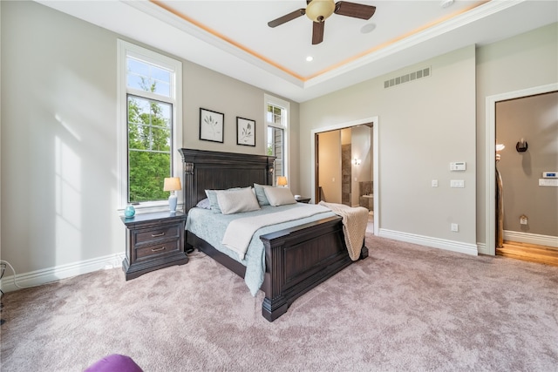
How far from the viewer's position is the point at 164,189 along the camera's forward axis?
9.78ft

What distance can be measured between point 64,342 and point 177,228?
4.85ft

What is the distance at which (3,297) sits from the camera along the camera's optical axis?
210 cm

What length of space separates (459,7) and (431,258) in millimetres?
3285

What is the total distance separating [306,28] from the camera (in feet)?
9.94

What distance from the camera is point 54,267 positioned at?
246 cm

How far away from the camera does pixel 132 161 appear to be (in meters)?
3.09

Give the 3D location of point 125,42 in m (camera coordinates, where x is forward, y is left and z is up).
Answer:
(2.94, 2.11, 1.98)

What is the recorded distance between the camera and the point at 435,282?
7.75 feet

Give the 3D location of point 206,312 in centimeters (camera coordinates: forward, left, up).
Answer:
(189, 64, -112)

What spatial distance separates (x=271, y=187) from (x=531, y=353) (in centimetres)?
316

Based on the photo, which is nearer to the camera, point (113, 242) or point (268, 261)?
point (268, 261)

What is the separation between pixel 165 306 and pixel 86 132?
2.31 meters

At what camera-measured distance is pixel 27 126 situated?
2.31 m

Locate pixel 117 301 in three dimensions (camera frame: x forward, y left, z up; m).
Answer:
(2.04, 1.54, -1.11)

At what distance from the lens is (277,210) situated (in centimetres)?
315

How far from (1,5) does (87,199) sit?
213cm

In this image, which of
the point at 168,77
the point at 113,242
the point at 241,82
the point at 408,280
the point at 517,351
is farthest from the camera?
the point at 241,82

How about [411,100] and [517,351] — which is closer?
[517,351]

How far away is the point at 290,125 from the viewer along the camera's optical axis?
5.35m

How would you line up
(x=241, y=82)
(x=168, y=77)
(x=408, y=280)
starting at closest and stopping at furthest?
(x=408, y=280) < (x=168, y=77) < (x=241, y=82)

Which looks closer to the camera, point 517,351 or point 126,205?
point 517,351

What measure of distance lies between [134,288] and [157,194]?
4.80 feet
